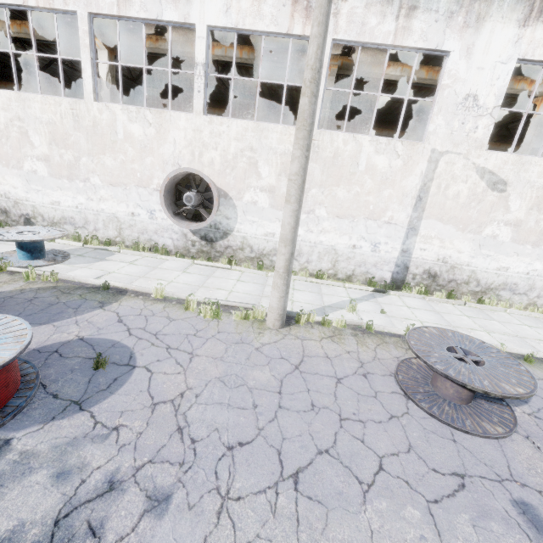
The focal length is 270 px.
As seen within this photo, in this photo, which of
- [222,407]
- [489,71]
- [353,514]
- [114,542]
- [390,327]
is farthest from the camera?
[489,71]

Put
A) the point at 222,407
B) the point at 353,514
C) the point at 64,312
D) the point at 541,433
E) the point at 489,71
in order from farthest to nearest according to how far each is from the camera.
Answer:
the point at 489,71, the point at 64,312, the point at 541,433, the point at 222,407, the point at 353,514

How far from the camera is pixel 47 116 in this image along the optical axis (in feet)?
33.6

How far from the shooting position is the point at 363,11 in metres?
8.37

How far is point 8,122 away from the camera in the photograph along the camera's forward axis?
1045 cm

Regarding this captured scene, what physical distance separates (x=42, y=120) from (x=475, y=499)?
15808 mm

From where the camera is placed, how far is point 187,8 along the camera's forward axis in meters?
8.77

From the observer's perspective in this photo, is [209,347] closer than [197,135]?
Yes

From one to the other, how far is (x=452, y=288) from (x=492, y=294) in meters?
1.55

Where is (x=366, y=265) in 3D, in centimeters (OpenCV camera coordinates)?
(380, -25, 1081)

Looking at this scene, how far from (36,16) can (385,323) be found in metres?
22.8

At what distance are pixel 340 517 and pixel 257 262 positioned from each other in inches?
339

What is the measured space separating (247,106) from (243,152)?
766 inches

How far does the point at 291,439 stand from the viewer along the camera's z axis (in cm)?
402

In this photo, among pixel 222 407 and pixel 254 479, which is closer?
pixel 254 479

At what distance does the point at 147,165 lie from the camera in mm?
10445

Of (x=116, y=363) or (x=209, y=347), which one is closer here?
(x=116, y=363)

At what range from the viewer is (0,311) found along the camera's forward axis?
6086 millimetres

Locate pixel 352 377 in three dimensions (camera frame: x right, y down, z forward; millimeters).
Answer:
(1640, 2155, 5496)

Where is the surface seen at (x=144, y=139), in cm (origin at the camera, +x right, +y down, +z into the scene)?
(-474, -494, 1016)

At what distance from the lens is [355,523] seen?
311 cm

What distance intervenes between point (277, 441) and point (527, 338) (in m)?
8.87

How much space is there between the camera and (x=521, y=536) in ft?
10.5
